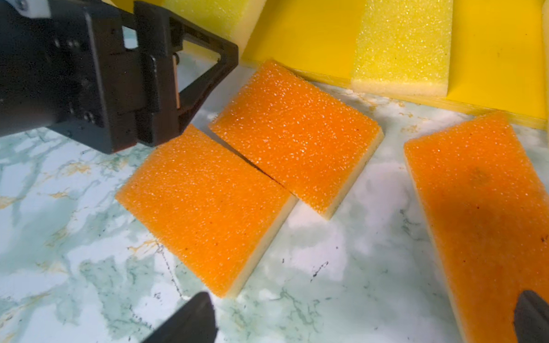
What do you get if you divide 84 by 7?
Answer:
Dividing 84 by 7 gives 12.
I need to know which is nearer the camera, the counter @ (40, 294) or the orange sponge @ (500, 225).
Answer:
orange sponge
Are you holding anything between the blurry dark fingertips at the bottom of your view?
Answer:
No, those fingertips look open and don't appear to be gripping anything.
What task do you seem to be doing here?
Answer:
I seem to be picking up or sorting sponges on a table.
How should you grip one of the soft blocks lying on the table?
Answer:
Gently, by its opposite sides.
